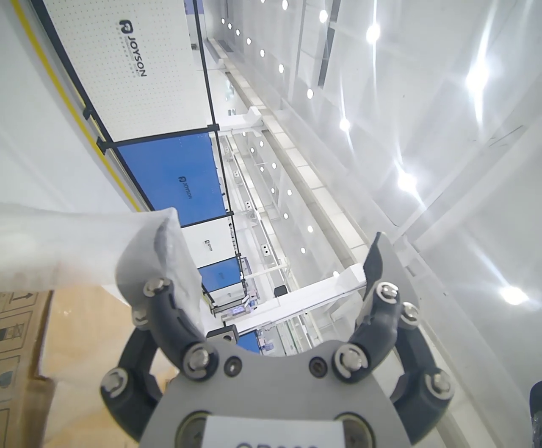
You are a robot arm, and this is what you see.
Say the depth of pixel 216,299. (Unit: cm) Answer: The camera is 508.9 cm from pixel 216,299.
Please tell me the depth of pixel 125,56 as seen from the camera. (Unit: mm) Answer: Roughly 1505 mm from the viewpoint.
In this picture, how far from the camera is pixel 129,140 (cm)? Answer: The depth is 197.5 cm.
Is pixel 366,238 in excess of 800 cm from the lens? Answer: No.
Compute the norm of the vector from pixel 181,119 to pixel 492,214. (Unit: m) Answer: They're about 5.154 m apart.
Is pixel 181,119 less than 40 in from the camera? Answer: No.
